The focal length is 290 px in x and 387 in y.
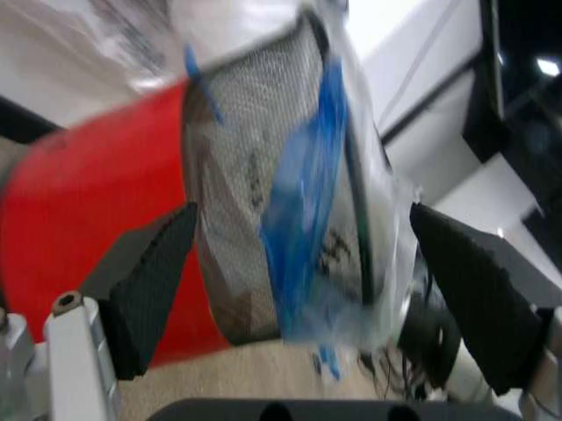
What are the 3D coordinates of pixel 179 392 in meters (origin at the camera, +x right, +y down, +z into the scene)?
(-0.183, 0.245, 0.519)

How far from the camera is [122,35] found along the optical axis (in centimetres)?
38.1

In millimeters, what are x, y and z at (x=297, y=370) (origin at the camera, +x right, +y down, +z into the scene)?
(56, 371, 899)

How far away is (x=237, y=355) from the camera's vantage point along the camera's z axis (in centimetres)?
69.1

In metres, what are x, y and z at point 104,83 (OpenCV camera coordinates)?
(-0.289, -0.161, 0.463)

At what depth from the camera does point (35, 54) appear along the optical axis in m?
0.395

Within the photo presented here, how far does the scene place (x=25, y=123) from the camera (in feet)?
1.457

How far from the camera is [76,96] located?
17.99 inches

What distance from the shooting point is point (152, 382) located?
1.596ft

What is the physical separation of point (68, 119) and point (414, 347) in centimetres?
57.3

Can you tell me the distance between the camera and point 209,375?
0.596 metres

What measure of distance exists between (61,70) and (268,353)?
2.185 ft

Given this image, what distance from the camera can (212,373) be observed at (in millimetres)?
608

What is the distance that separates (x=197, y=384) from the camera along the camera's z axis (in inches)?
22.03

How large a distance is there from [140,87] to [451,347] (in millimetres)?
473

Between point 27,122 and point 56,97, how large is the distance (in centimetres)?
5.5

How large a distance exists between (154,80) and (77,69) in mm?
118
